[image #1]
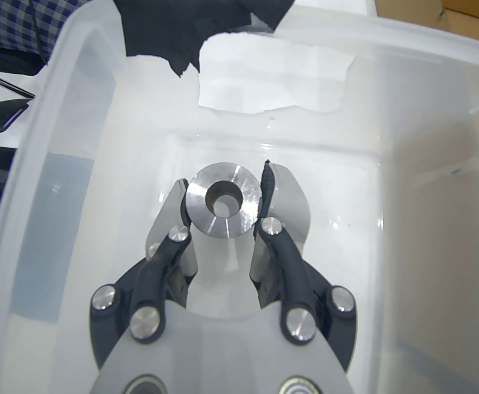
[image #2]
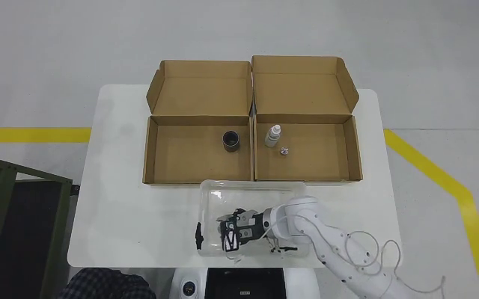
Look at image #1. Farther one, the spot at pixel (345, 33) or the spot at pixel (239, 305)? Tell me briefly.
Looks like the spot at pixel (239, 305).
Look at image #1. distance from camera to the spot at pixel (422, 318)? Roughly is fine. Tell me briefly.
Depth: 120 mm.
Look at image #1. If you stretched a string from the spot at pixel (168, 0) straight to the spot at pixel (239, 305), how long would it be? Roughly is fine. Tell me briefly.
170 mm or so.
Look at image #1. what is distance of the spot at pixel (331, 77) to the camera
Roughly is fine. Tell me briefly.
I'd say 91 mm.
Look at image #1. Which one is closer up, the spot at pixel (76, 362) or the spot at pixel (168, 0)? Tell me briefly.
The spot at pixel (168, 0) is the nearer one.
